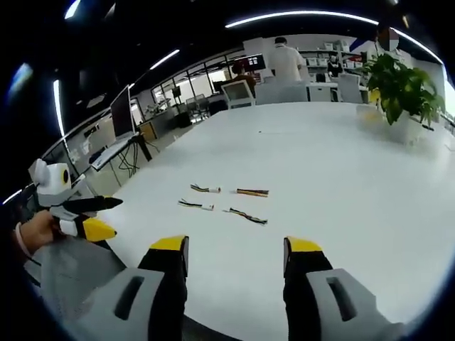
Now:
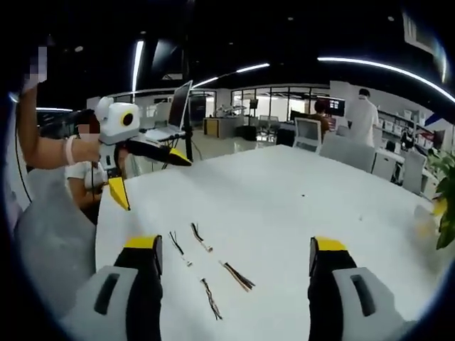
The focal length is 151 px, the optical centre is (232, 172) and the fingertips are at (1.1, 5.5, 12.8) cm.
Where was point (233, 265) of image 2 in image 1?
[242, 188]
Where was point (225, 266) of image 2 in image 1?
[238, 191]
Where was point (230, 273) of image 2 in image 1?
[244, 193]
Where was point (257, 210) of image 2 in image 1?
[232, 154]
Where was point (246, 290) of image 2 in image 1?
[264, 197]
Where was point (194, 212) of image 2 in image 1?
[186, 179]
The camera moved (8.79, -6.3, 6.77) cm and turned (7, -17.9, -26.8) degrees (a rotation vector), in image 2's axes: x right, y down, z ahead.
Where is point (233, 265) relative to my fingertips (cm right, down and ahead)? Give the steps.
Match in image 1: (242, 188)
Lens distortion: significant, but it mostly cancels in the depth
With the camera's turn undone = (242, 188) rotated by (-7, 17.9, 26.8) degrees = (277, 223)
Shift in x = 277 - 233 = 44 px
Pixels from centre = 277 - 232 = 45 px
Depth = (focal length * move right - pixels from centre * move ahead) / shift = (151 * 8.79 - 45 * 6.77) / 44 = (1327.29 - 304.65) / 44 = 1022.64 / 44 = 23.2 cm
Right of the camera: about 0.0 cm
Down from the camera: about 16.5 cm
From the fingertips = (right, down, depth) - fingertips = (0.0, 16.5, 23.2) - (1.1, 5.5, 12.8) = (-1.1, 11.0, 10.4) cm
Is that point where the fingertips would close? no
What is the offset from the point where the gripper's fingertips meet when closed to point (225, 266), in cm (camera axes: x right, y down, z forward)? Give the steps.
Match in image 1: (238, 191)
Lens distortion: significant, but it mostly cancels in the depth
With the camera's turn undone = (238, 191) rotated by (-7, 17.9, 26.8) degrees = (272, 223)
Shift in x = 272 - 225 = 47 px
Pixels from centre = 272 - 232 = 40 px
Depth = (focal length * move right - pixels from centre * move ahead) / shift = (151 * 8.79 - 40 * 6.77) / 47 = (1327.29 - 270.8) / 47 = 1056.49 / 47 = 22.5 cm
Right of the camera: about -1.2 cm
Down from the camera: about 16.1 cm
From the fingertips = (right, down, depth) - fingertips = (-1.2, 16.1, 22.5) - (1.1, 5.5, 12.8) = (-2.3, 10.6, 9.7) cm
Is that point where the fingertips would close? no
